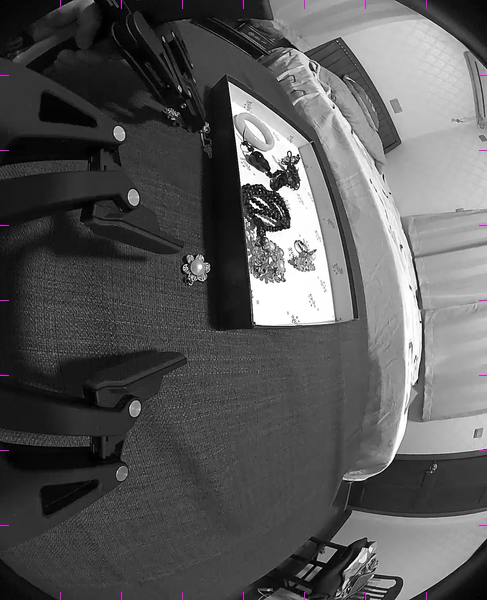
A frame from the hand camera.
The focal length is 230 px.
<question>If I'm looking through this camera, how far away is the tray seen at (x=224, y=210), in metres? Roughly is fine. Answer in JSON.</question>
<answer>{"result_m": 0.17}</answer>
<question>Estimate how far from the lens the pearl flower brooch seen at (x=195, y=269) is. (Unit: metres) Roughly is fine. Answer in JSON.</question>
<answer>{"result_m": 0.16}</answer>
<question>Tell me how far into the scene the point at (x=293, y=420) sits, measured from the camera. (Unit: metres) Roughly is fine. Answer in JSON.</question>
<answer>{"result_m": 0.21}</answer>
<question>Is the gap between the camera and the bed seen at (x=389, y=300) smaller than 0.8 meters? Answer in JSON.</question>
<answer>{"result": true}</answer>
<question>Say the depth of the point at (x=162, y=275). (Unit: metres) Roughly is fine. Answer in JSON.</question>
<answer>{"result_m": 0.15}</answer>
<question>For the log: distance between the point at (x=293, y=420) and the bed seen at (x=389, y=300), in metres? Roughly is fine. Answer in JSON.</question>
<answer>{"result_m": 0.41}</answer>
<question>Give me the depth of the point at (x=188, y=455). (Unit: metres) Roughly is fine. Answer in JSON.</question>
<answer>{"result_m": 0.13}</answer>
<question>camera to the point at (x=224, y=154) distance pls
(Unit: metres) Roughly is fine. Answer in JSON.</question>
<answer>{"result_m": 0.17}</answer>
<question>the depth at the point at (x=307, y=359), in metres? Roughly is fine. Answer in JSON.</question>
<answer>{"result_m": 0.24}</answer>
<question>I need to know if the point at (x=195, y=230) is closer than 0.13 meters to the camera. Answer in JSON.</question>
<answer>{"result": false}</answer>
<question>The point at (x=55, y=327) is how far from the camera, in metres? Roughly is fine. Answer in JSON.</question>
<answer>{"result_m": 0.10}</answer>
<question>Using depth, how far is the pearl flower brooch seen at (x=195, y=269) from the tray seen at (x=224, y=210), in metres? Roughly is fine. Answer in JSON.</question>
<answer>{"result_m": 0.05}</answer>
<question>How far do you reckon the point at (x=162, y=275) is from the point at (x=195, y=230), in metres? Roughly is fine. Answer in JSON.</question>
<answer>{"result_m": 0.05}</answer>
